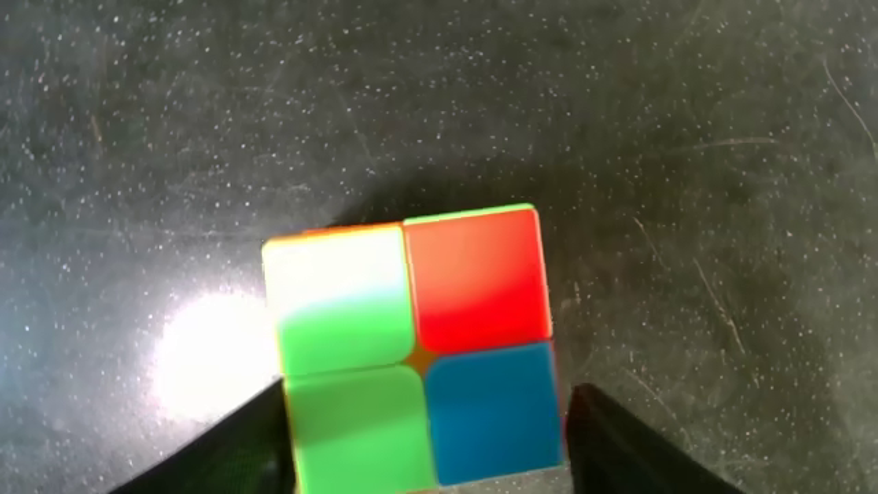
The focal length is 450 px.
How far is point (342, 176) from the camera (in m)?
0.127
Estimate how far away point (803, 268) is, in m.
0.137
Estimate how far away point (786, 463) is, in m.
0.140
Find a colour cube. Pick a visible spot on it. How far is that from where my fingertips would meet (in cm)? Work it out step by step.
Where the fingertips would meet: pixel (438, 389), depth ≈ 9.9 cm
Colour cube: pixel (409, 299), depth ≈ 7.9 cm
Forward = object depth − fingertip depth = 7.9 − 9.9 = -2.0 cm
Right of the fingertips ≈ -0.5 cm
Down from the fingertips ≈ -2.2 cm
Distance = √(forward² + right² + down²) = √((-2.0)² + (-0.5)² + (-2.2)²) = 3.0 cm
